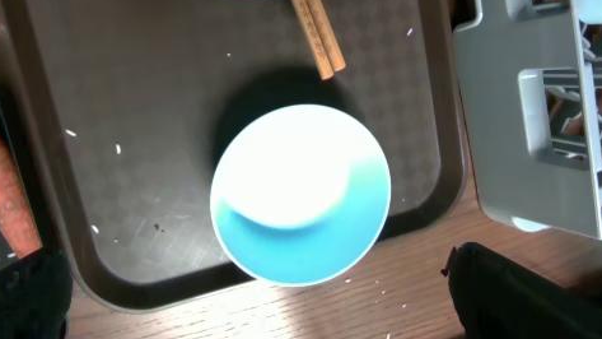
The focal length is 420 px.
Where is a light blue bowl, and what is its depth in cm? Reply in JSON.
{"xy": [299, 255], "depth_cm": 29.3}
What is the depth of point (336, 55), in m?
0.236
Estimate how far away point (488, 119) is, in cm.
31.0
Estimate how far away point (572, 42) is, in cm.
23.3
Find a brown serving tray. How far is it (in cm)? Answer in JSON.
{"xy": [149, 60], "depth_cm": 28.2}
